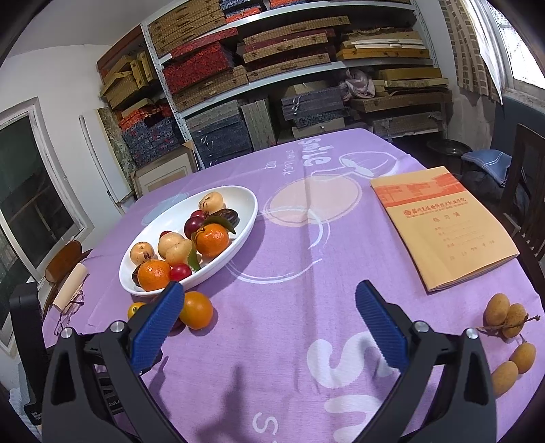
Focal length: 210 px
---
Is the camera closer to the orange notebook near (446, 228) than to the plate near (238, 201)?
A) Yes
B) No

A

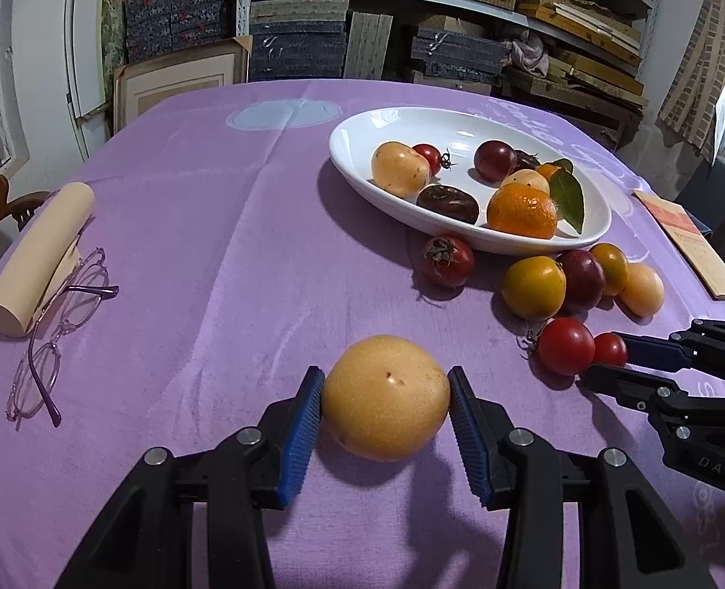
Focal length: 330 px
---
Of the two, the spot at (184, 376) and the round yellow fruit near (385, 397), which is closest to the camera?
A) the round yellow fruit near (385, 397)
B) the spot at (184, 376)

A

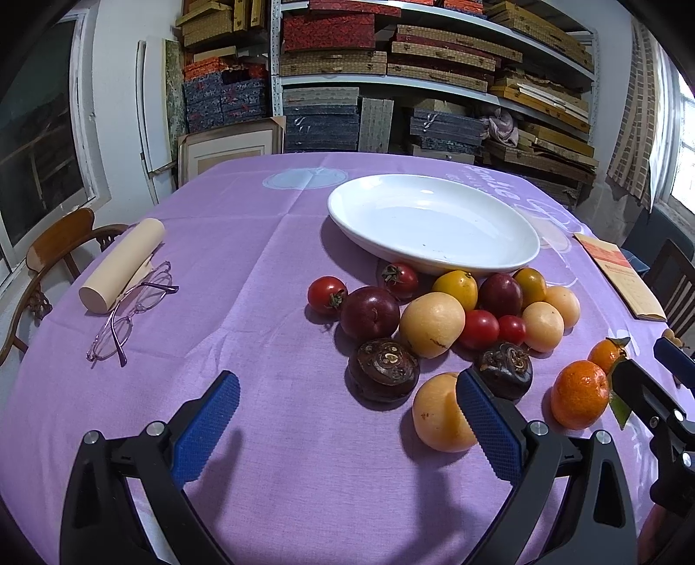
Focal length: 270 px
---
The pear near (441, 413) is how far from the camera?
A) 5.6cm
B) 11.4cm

B

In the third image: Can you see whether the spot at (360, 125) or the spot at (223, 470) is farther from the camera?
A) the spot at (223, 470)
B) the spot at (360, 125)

B

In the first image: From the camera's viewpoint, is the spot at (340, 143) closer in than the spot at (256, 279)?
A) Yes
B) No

B

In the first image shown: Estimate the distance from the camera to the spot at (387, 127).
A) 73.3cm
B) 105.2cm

B

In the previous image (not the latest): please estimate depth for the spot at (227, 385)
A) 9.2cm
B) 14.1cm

B

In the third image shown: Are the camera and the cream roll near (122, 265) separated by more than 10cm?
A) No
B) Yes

B

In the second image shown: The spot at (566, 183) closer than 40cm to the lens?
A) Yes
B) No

A

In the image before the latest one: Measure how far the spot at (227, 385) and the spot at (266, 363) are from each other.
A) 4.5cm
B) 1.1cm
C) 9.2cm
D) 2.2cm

D

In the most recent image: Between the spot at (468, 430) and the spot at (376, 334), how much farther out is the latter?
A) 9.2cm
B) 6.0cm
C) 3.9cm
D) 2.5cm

B

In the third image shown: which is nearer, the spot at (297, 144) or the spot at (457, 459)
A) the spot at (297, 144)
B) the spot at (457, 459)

B

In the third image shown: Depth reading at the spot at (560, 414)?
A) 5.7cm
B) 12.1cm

B

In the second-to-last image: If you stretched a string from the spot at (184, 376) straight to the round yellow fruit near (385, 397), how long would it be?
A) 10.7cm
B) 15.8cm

A

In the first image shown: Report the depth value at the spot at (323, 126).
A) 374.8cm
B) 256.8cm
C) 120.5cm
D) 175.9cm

C

